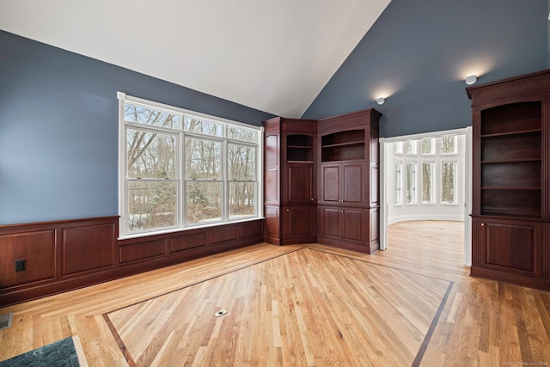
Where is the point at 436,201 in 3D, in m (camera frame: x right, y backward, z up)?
(5.66, -8.66, -0.63)

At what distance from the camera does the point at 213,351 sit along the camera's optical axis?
1895 mm

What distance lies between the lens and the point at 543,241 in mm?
2963

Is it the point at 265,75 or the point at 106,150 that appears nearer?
the point at 106,150

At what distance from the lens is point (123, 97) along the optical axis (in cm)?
341

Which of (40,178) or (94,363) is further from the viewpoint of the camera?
(40,178)

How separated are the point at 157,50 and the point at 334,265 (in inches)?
161

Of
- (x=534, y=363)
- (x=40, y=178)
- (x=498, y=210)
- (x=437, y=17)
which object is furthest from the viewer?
(x=437, y=17)

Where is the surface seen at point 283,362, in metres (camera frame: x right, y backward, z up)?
(0.06, -1.78, -1.28)

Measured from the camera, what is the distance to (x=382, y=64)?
15.6ft

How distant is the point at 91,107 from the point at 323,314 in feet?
12.2

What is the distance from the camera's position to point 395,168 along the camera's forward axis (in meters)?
8.45

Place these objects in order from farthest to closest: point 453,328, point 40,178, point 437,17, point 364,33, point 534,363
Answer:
point 364,33, point 437,17, point 40,178, point 453,328, point 534,363

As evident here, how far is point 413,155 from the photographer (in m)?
8.73

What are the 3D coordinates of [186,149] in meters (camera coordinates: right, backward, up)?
(-1.50, -4.19, 0.57)

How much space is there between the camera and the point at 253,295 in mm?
2852

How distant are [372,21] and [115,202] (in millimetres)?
5520

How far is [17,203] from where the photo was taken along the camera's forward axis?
2.74 metres

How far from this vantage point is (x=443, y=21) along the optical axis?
4.09 meters

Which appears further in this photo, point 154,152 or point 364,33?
point 364,33

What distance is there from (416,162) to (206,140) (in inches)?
298

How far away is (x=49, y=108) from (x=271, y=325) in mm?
3449

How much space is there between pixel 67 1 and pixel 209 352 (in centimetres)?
377
